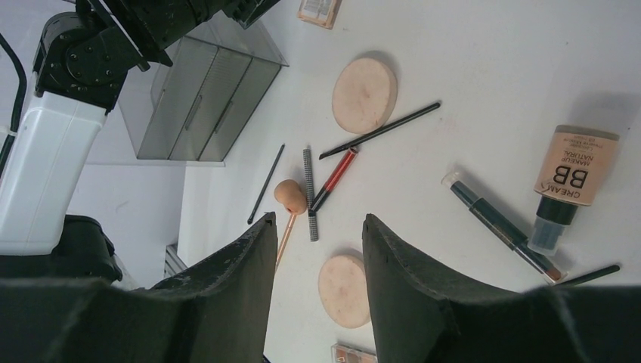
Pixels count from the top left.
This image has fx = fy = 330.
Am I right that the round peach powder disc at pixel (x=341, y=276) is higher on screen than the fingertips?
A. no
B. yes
A
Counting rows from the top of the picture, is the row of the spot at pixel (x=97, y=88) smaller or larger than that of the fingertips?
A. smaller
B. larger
A
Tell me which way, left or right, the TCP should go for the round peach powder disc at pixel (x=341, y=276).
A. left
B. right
B
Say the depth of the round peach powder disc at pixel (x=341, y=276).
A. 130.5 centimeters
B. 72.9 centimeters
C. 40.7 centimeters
C
